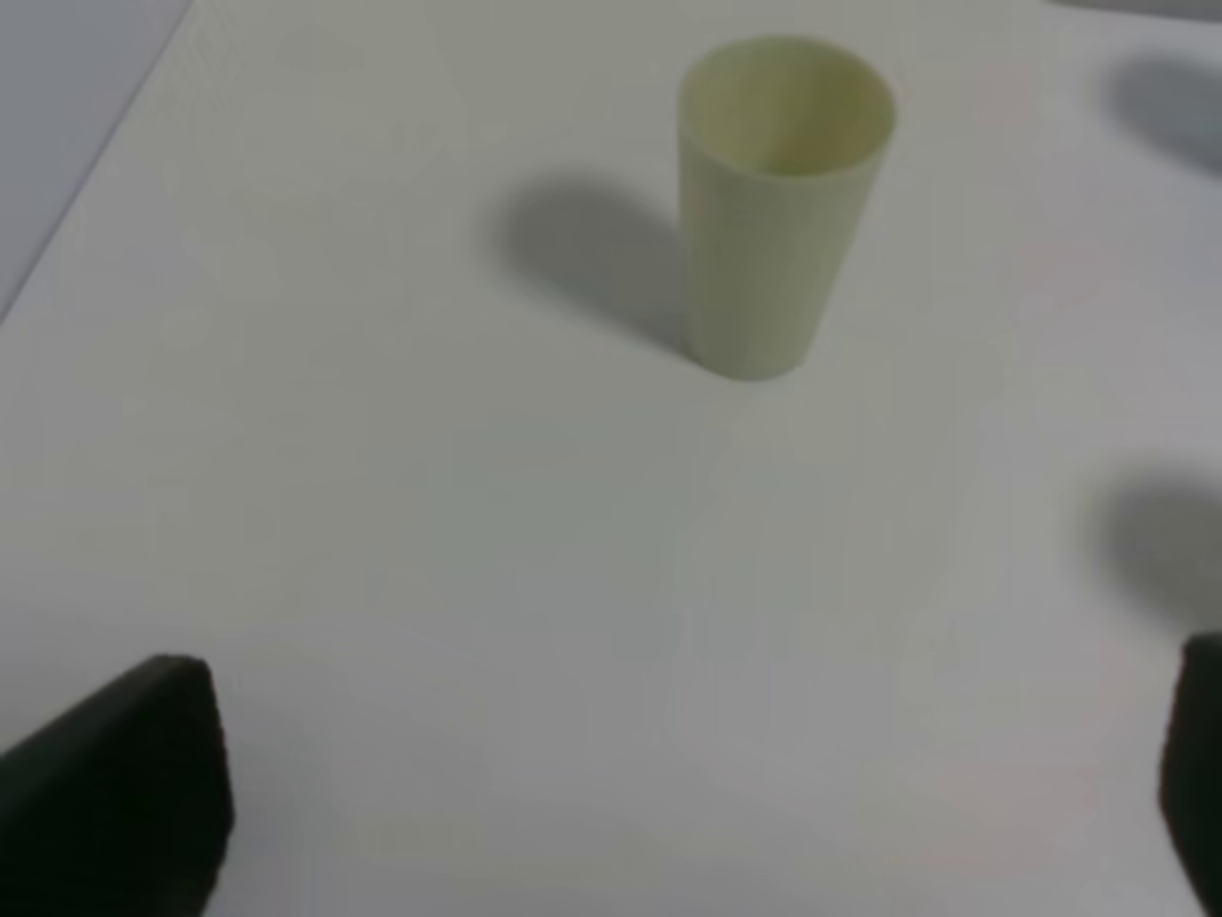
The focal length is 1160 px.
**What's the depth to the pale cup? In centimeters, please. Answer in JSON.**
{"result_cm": 32.0}

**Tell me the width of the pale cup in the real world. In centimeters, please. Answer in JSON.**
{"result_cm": 5.7}

